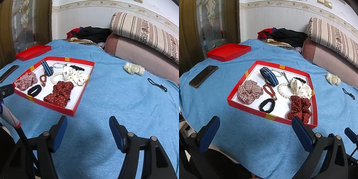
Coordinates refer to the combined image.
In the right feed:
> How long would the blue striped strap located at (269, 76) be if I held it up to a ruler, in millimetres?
Around 79 mm
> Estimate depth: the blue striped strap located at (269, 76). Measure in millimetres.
Around 273 mm
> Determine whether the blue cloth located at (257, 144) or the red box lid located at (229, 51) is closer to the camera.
The blue cloth
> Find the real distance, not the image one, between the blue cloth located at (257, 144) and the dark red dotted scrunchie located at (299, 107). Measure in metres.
Around 0.147 m
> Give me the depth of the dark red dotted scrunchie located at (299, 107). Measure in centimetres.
Around 20.8 cm
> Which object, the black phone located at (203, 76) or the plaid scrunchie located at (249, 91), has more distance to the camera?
The black phone
